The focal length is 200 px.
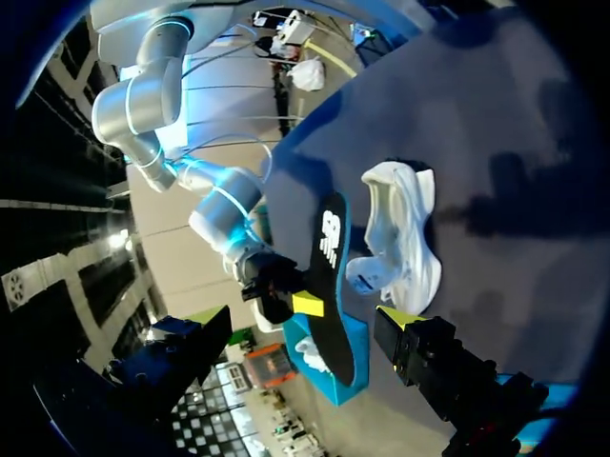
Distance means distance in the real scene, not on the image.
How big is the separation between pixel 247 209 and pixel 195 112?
6.920 feet

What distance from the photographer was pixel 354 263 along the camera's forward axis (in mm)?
300

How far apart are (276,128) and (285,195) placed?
5.778 ft

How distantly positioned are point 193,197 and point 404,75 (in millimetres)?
2138

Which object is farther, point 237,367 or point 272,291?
point 237,367

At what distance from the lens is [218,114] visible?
1853 millimetres

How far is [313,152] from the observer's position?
1.917 ft

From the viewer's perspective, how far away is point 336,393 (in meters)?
0.471

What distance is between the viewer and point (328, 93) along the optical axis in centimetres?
148.3

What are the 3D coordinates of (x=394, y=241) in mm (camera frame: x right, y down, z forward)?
(155, 14, 321)

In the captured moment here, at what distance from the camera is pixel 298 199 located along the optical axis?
0.732 meters

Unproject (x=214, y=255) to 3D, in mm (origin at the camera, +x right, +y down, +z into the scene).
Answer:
(-1026, 260, 2176)

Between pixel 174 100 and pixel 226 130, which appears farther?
pixel 226 130

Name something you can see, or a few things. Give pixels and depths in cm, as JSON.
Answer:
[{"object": "insole", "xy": [329, 287], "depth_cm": 20.3}, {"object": "shoe", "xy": [405, 233], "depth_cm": 26.1}]

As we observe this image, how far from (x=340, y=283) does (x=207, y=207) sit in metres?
0.323

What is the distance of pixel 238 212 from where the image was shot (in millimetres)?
415

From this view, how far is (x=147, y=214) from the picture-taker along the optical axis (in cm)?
165.8

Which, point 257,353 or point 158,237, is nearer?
point 158,237
